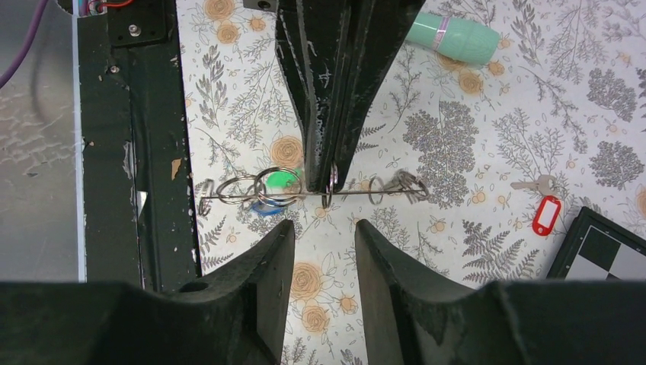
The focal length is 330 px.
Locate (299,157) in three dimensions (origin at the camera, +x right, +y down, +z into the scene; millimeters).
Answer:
(-32, -33, 385)

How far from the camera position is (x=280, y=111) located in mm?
396

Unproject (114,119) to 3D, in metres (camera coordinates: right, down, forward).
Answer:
(-0.252, -0.079, 0.389)

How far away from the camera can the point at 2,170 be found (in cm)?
37.9

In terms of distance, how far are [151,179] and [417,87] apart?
33.5cm

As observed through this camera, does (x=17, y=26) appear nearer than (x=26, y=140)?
No

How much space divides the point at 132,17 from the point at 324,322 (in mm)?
437

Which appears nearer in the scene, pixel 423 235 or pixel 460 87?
pixel 423 235

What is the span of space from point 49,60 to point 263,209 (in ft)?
1.085

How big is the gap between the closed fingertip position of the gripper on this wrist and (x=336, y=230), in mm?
223

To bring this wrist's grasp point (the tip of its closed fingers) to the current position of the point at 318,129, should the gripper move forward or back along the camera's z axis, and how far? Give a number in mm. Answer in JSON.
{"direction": "back", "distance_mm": 19}

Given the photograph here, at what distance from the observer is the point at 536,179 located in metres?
0.382

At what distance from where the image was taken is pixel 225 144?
0.388 m

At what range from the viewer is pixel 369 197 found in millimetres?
377

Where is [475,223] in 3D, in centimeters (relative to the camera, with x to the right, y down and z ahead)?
(17.0, 4.2, 37.2)

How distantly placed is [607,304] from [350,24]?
106mm

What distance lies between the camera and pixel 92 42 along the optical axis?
0.408m

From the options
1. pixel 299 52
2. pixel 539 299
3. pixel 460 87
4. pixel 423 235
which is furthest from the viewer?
pixel 460 87

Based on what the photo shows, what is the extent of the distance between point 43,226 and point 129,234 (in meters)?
0.099

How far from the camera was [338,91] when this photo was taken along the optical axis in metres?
0.123

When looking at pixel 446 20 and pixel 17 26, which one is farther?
pixel 17 26

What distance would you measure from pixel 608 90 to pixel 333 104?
1.484ft

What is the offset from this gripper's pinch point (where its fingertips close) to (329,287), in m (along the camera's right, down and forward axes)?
(0.004, 0.092, 0.210)

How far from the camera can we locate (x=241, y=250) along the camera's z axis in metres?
0.366

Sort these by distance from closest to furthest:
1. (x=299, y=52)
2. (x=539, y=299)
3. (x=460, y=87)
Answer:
(x=539, y=299), (x=299, y=52), (x=460, y=87)

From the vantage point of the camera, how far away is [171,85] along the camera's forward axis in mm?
400

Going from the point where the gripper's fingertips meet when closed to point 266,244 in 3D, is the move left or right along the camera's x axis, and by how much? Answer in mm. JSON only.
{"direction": "left", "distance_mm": 19}
